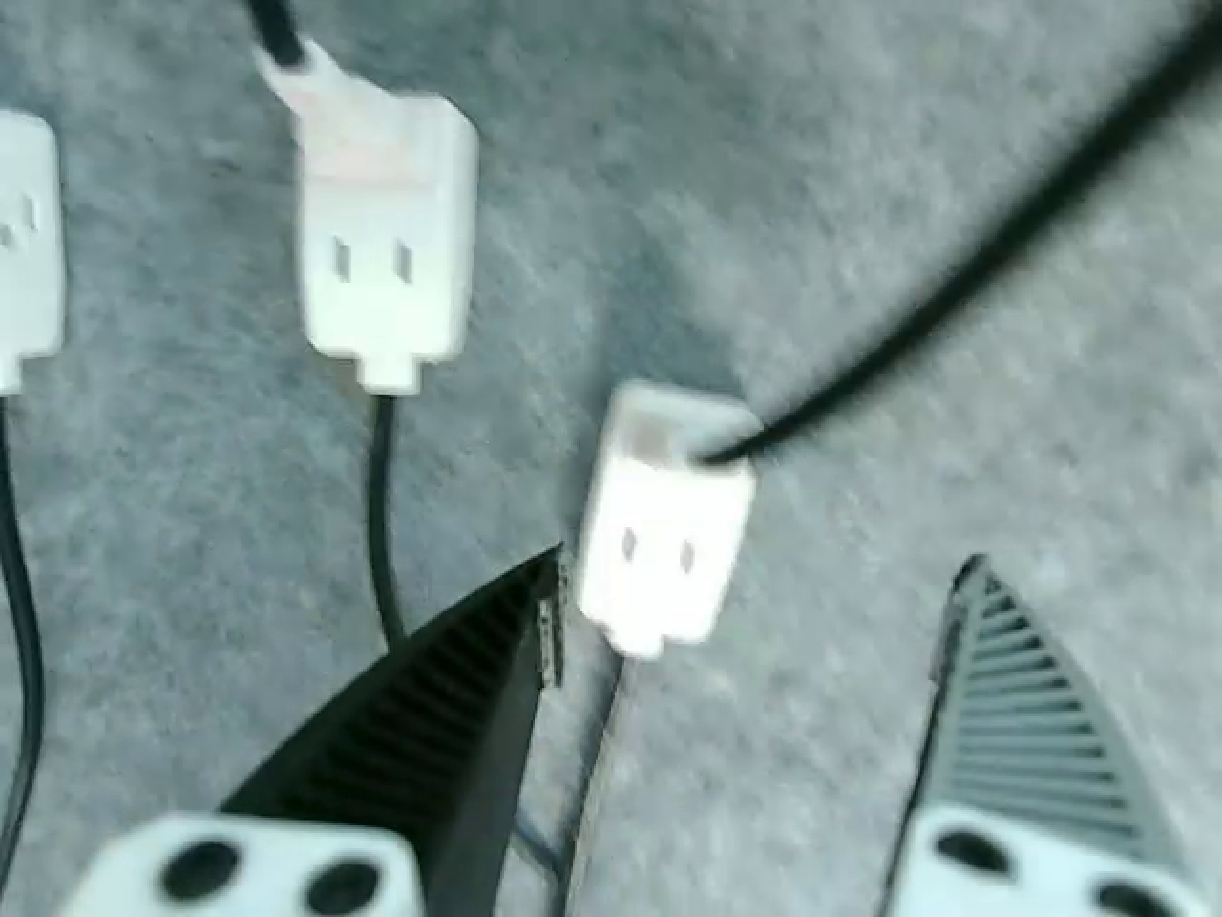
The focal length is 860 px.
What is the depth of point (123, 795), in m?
0.25
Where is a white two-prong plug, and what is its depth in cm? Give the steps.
Pixel: (388, 170)
Edges: (298, 228), (475, 198)
Size in the image = √((475 − 298)² + (228 − 198)²) = 180 px
Real size ≈ 4.2 cm
Distance = focal length × real size / size in the image = 860 × 4.2 / 180 = 20.1 cm
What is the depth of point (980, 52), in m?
0.18
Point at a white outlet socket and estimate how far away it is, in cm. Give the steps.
Pixel: (31, 224)
Edges: (32, 117), (32, 356)
Size in the image = 356 − 117 = 239 px
Real size ≈ 6.5 cm
Distance = focal length × real size / size in the image = 860 × 6.5 / 239 = 23.4 cm
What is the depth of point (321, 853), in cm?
7.4
